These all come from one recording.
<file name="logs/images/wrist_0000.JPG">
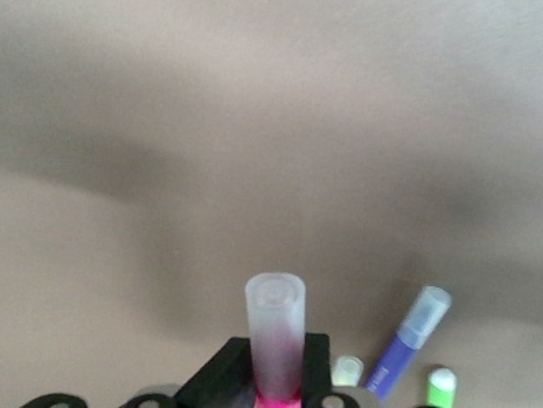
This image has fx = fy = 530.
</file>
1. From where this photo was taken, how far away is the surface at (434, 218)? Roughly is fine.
Depth: 26 cm.
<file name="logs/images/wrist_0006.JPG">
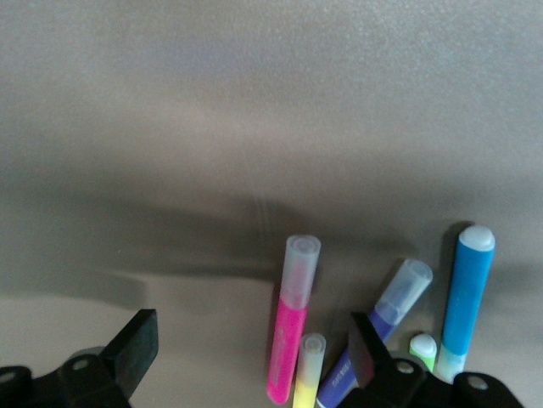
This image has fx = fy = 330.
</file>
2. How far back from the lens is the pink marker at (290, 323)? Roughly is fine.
Roughly 17 cm.
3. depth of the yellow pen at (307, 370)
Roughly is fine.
About 20 cm from the camera.
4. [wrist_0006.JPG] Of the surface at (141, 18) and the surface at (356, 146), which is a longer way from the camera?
The surface at (356, 146) is further away.
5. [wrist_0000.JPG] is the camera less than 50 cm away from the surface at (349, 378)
Yes
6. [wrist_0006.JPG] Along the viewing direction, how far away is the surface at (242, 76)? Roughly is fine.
Roughly 11 cm from the viewpoint.
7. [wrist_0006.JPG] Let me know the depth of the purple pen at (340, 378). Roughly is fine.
The depth is 20 cm.
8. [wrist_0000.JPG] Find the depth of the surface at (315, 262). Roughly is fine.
I'd estimate 27 cm.
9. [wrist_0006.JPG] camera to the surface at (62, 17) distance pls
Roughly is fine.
I'd estimate 9 cm.
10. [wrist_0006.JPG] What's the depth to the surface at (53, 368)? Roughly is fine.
Maybe 18 cm.
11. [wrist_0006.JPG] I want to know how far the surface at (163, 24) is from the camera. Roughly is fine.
Depth: 10 cm.
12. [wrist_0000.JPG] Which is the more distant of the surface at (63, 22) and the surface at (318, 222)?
The surface at (318, 222) sits farther back.
